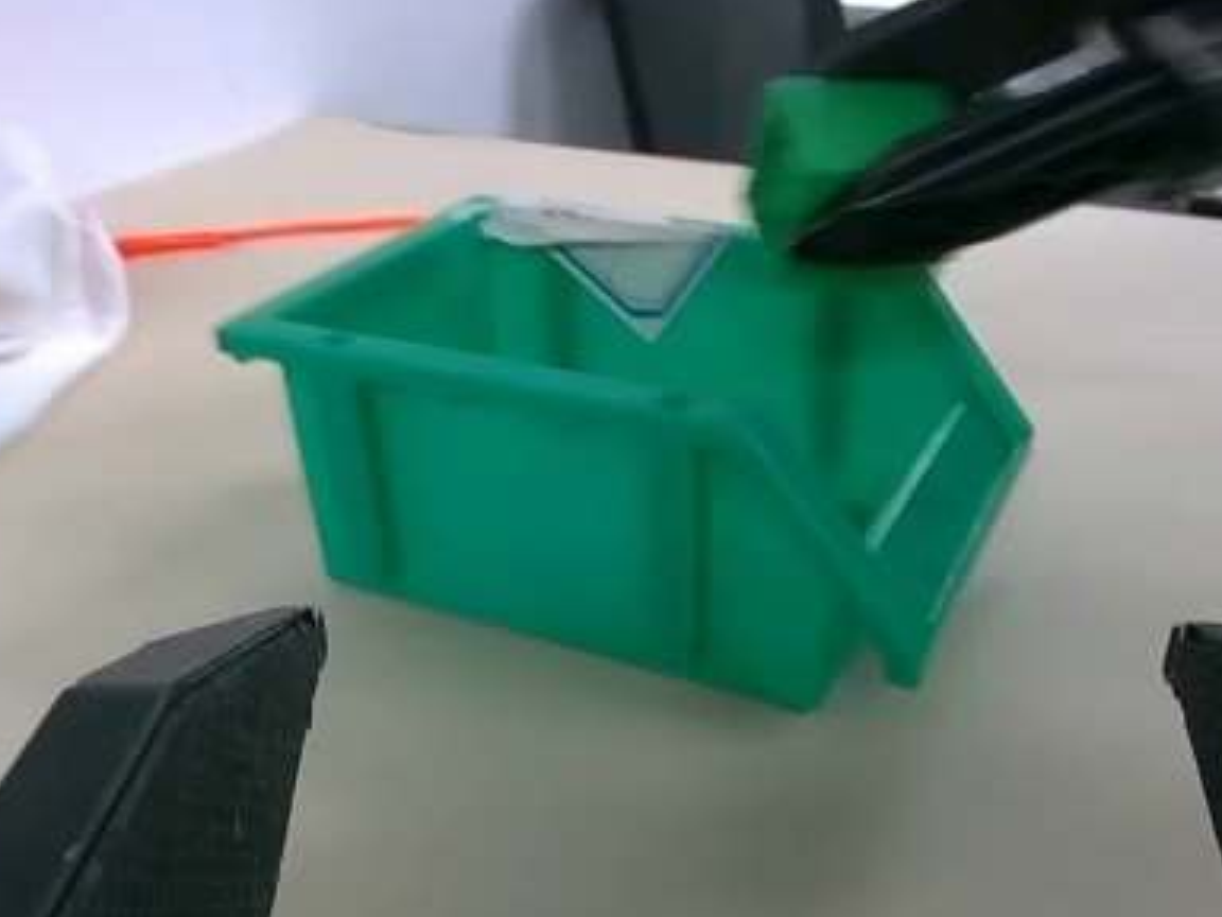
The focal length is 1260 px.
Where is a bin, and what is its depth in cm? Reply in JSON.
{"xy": [714, 463], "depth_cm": 26.3}
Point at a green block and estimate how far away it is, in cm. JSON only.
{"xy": [828, 128], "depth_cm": 25.6}
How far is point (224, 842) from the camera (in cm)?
7.8
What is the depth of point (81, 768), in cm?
6.9
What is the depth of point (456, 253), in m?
0.360
